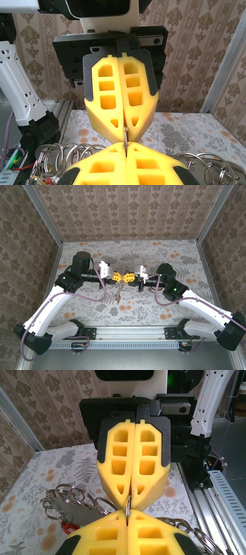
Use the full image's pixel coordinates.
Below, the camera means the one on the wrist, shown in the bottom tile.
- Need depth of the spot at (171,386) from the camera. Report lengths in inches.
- roughly 8.1 inches
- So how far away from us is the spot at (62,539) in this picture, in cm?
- roughly 44.1 centimeters
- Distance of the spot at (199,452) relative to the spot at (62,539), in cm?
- roughly 47.7 centimeters
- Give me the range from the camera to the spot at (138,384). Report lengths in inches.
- roughly 4.8 inches
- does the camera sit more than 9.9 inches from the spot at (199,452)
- yes
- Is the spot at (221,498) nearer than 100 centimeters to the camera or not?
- yes
